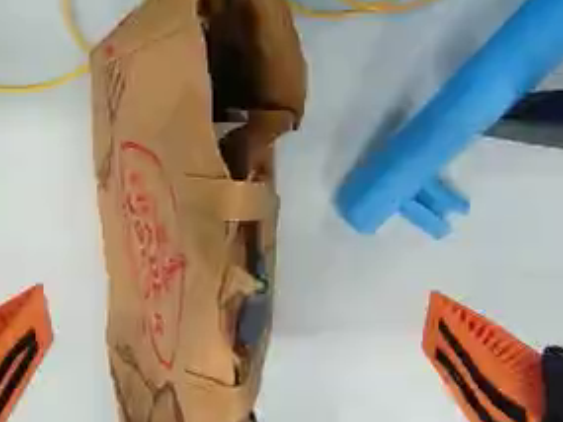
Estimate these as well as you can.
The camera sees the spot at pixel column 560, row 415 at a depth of 0.122 m.
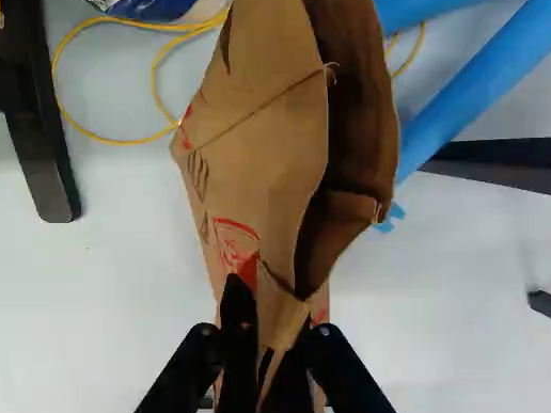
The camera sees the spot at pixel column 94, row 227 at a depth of 0.485 m.
